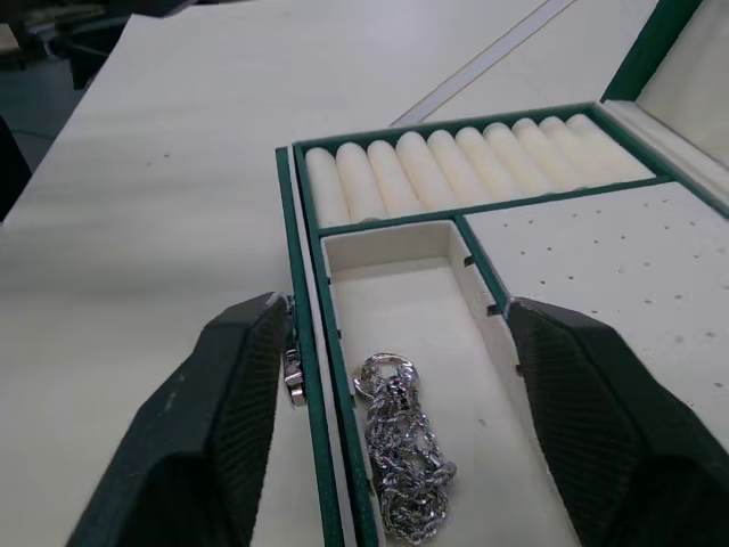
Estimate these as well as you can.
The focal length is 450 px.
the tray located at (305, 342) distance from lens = 13.2 centimetres.
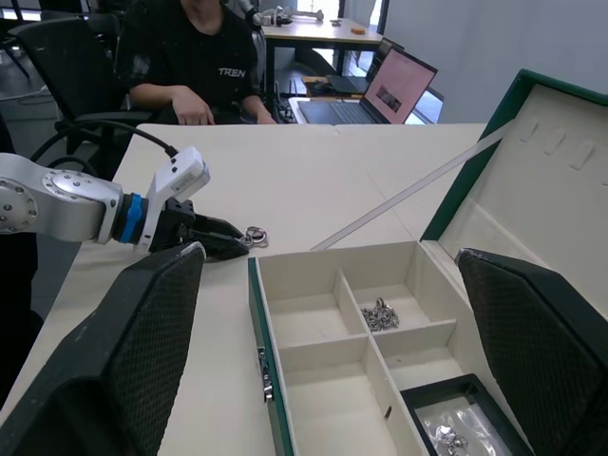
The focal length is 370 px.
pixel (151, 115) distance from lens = 100.7 centimetres.
